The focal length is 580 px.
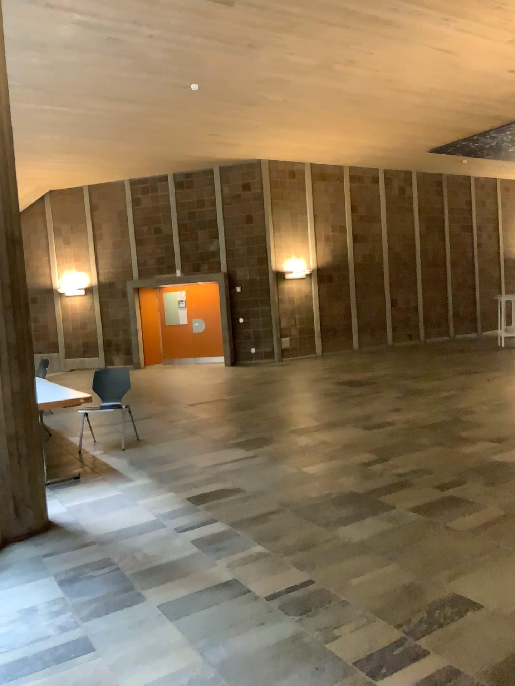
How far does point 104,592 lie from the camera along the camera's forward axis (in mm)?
2953

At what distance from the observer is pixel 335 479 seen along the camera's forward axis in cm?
448

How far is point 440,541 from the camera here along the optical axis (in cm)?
330

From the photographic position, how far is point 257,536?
3.54 metres

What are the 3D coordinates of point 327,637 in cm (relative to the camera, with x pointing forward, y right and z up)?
(244, 29, -126)

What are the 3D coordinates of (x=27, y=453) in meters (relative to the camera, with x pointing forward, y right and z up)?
(3.76, -1.51, -0.73)

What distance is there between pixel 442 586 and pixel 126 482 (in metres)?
2.80

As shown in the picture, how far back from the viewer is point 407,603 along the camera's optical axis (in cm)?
267

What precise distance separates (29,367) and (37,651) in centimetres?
188

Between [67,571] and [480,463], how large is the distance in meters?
3.24

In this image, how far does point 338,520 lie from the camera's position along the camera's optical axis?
12.1ft

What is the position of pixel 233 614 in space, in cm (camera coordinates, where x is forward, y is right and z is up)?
(268, -12, -127)

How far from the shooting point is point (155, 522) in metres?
3.85

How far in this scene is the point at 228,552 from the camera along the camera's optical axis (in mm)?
3336

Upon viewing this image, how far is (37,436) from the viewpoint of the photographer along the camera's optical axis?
151 inches
